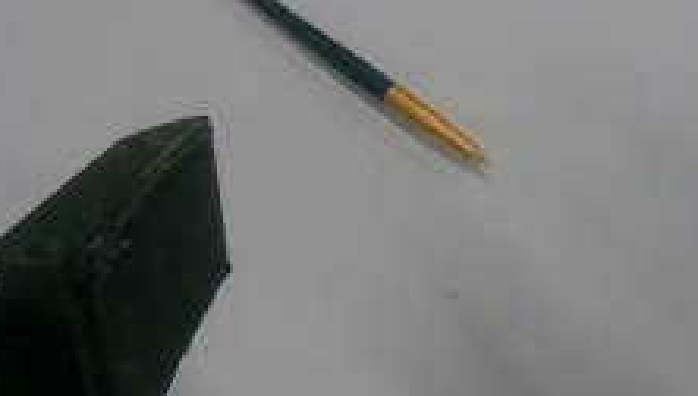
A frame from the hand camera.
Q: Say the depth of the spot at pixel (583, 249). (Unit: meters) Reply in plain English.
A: Roughly 0.178 m.
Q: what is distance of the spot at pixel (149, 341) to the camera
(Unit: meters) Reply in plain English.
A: 0.082 m.
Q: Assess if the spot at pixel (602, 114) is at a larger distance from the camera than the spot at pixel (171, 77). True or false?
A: False.
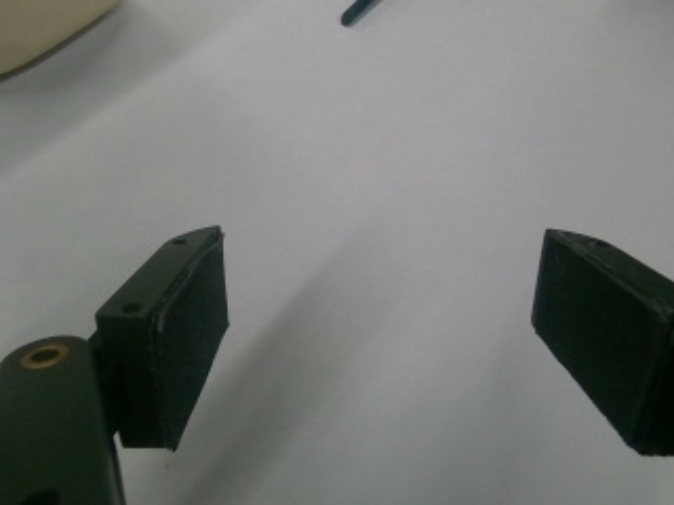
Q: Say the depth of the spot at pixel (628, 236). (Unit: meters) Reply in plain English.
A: Roughly 0.186 m.
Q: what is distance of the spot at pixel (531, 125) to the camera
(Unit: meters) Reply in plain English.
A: 0.202 m.
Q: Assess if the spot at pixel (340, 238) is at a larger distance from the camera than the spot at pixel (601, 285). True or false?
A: True.
